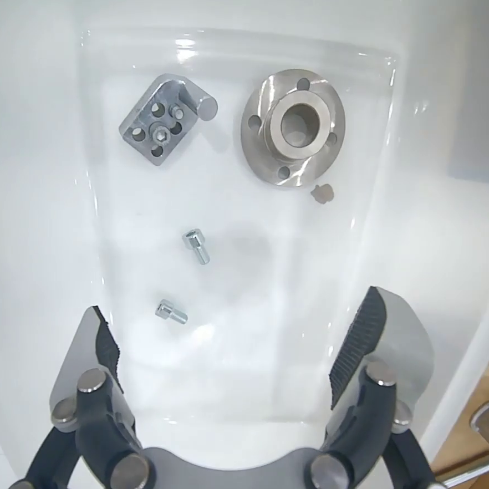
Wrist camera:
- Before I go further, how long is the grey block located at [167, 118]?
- 46 mm.
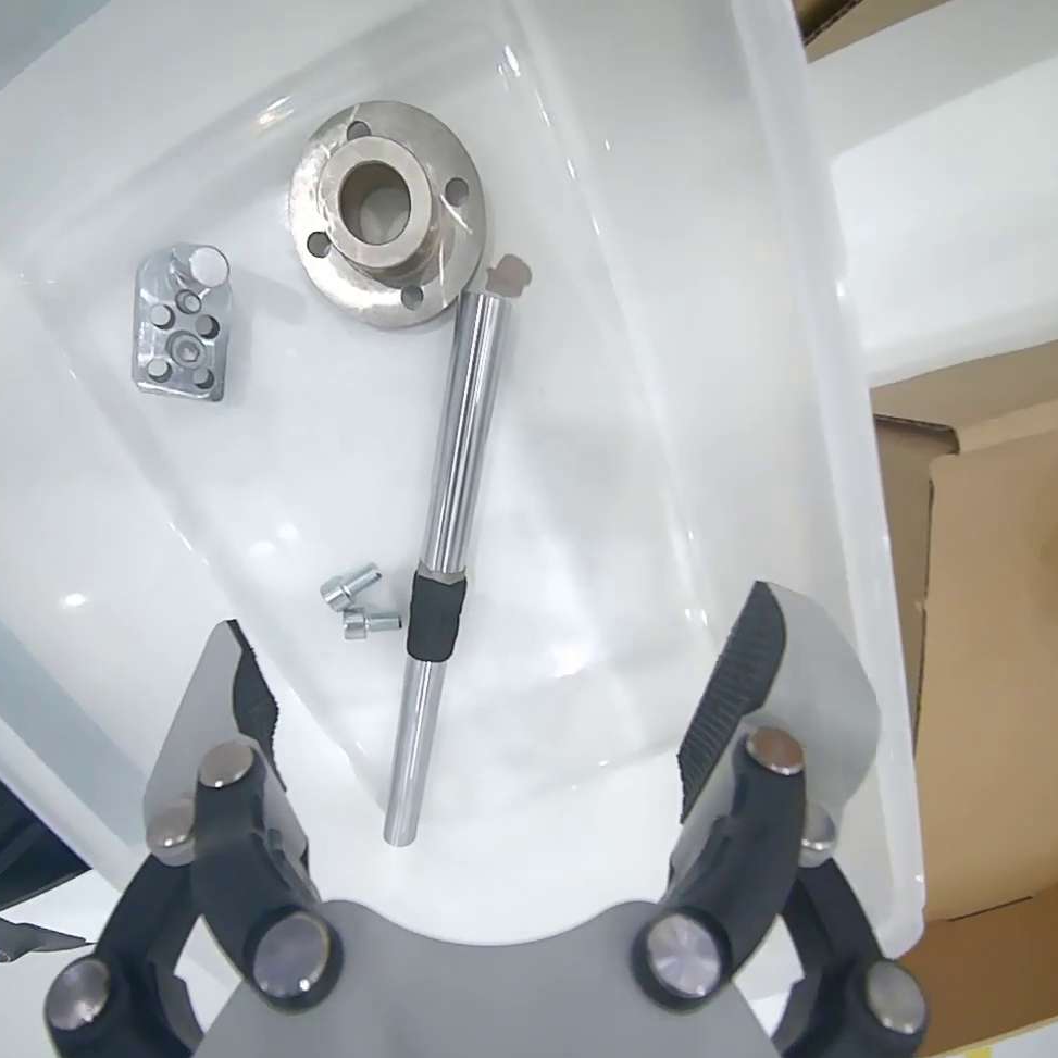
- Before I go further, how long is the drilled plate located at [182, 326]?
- 46 mm.
